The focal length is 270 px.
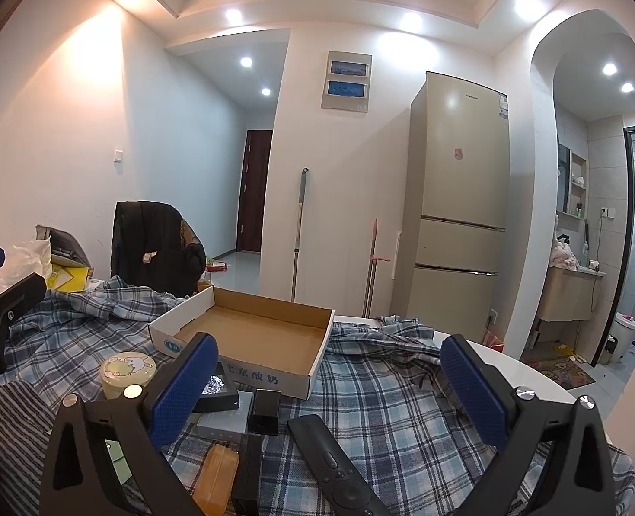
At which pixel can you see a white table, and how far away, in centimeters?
(522,369), 33.6 centimeters

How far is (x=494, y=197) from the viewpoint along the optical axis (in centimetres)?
117.1

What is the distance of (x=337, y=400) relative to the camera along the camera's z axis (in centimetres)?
28.7

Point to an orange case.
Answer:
(215,479)

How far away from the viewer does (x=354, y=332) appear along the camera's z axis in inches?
17.01

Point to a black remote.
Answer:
[339,471]

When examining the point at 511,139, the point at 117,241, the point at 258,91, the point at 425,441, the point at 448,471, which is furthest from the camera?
the point at 258,91

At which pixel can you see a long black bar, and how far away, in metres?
(247, 475), 0.141 metres

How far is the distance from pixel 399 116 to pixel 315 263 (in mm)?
1193

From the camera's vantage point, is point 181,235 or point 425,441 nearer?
point 425,441

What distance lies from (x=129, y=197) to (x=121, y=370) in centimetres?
227.9

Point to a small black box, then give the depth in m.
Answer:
(264,410), 0.222 m

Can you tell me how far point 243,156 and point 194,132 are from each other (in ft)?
5.590

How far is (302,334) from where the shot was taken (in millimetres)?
430

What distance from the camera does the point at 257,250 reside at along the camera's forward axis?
4578 mm

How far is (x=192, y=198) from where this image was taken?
2.968 m

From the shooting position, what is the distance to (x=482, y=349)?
418 mm

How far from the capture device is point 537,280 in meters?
1.290

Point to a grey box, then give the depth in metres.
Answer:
(222, 423), 0.204 metres

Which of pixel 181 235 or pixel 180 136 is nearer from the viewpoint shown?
pixel 181 235

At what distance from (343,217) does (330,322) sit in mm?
1422

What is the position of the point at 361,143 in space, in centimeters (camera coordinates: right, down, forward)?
(29.4, -77.4, 167.0)

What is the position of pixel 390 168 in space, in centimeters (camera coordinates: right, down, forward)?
(49.3, -60.3, 167.9)
